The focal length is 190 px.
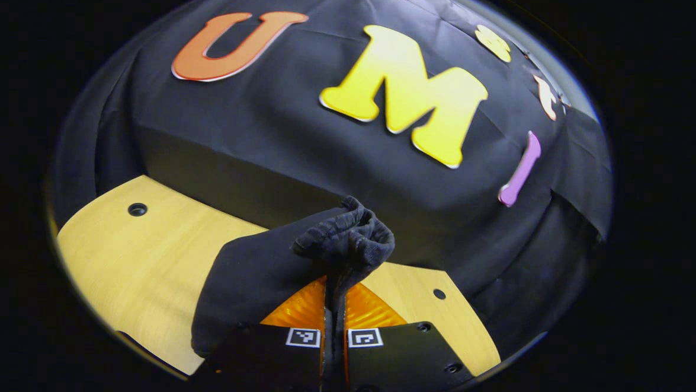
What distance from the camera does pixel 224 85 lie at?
0.272 metres

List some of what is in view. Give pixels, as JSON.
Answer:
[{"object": "tabletop", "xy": [139, 257]}]

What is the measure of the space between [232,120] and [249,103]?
5.1cm

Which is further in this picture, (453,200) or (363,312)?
(453,200)

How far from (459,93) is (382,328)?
50.8cm

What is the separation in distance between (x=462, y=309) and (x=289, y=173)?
645mm

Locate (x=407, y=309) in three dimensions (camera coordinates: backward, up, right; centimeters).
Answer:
(-36.0, -30.4, 14.7)

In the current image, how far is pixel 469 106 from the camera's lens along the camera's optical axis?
1.135 ft

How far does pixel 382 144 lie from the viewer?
14.42 inches

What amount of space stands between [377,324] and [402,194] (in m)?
0.364

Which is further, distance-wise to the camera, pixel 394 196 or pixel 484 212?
pixel 484 212

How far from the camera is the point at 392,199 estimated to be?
416 millimetres

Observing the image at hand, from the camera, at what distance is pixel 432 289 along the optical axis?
0.470m

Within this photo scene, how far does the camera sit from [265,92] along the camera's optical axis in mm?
302

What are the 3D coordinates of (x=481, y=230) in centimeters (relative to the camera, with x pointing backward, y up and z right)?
(-50.2, -12.6, 44.1)

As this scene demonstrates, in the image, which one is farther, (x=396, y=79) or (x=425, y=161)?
(x=425, y=161)

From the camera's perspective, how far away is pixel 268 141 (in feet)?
1.093

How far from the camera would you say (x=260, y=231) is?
1.410 ft
